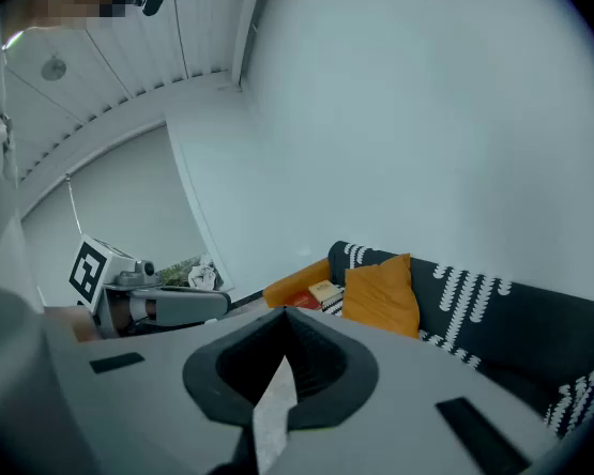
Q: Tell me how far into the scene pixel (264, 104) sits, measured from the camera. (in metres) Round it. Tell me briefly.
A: Looks like 1.4 metres.
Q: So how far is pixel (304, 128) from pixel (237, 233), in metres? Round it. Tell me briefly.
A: Estimated: 1.2 metres.
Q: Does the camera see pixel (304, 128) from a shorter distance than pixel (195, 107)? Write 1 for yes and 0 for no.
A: 1
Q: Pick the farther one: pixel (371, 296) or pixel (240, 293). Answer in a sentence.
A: It's pixel (240, 293).
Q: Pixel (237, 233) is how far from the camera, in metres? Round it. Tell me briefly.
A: Somewhere near 1.7 metres.
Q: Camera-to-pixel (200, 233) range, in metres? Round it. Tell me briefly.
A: About 1.7 metres from the camera.
